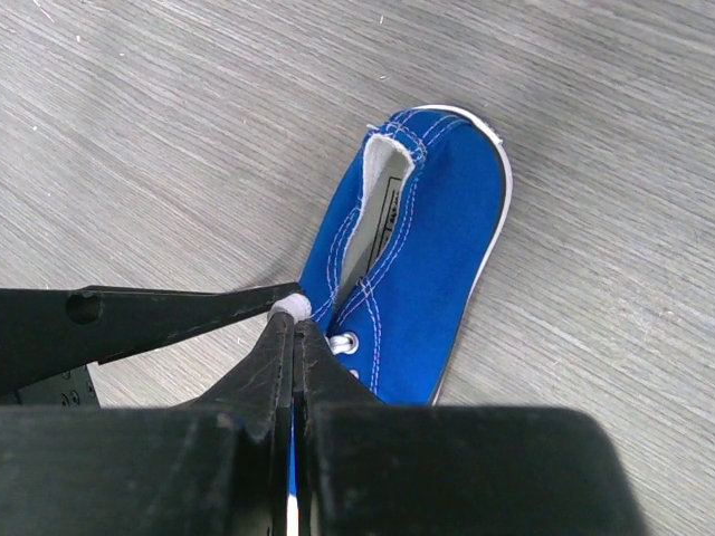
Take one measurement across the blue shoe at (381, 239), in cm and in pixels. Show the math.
Real size ≈ 6.8 cm
Edges: (324, 217), (479, 277)
Size in pixels = √((479 - 324)² + (277 - 217)²) = 166 px
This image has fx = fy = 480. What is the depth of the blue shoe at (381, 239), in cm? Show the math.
Depth = focal length × real size / size in pixels = 480 × 6.8 / 166 = 19.7 cm
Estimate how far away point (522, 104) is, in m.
0.20
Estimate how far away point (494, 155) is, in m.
0.18
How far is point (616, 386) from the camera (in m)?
0.21
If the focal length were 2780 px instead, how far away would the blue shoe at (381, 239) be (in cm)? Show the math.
Depth = focal length × real size / size in pixels = 2780 × 6.8 / 166 = 113.9 cm
